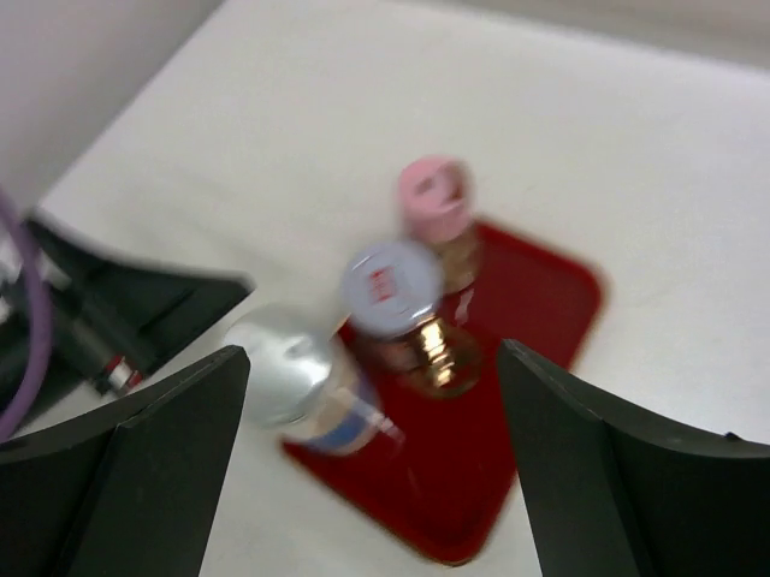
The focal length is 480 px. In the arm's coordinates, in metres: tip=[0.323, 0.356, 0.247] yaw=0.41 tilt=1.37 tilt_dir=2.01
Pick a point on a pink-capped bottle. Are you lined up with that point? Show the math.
Pink-capped bottle: pixel (434, 185)
Where the gripper would land, going straight down: (431, 463)
Offset right in the image ≈ 0.021 m
Offset up in the image ≈ 0.151 m
Image right, in the arm's axes = (cos(yaw), sin(yaw)) = (cos(0.41), sin(0.41)) = (0.917, 0.399)
Image up, in the arm's axes = (-sin(yaw), cos(yaw)) = (-0.399, 0.917)
Move = offset right × image right + offset up × image up = 0.021 × (0.917, 0.399) + 0.151 × (-0.399, 0.917) = (-0.041, 0.147) m
Goal = tip + move = (0.323, 0.356) + (-0.041, 0.147) = (0.282, 0.503) m
Length of the move = √((-0.041)² + 0.147²) = 0.153 m
Lined up (within 0.02 m)? 0.153 ≥ 0.02, so no
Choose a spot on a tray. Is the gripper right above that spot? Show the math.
Tray: pixel (437, 492)
Where the gripper would land, going straight down: (431, 463)
Offset right in the image ≈ 0.002 m
Offset up in the image ≈ -0.020 m
Image right, in the arm's axes = (cos(yaw), sin(yaw)) = (cos(0.41), sin(0.41)) = (0.917, 0.399)
Image up, in the arm's axes = (-sin(yaw), cos(yaw)) = (-0.399, 0.917)
Move = offset right × image right + offset up × image up = 0.002 × (0.917, 0.399) + (-0.020) × (-0.399, 0.917) = (0.010, -0.018) m
Goal = tip + move = (0.323, 0.356) + (0.010, -0.018) = (0.333, 0.338) m
Length of the move = √(0.010² + (-0.018)²) = 0.021 m
Lined up (within 0.02 m)? 0.021 ≥ 0.02, so no
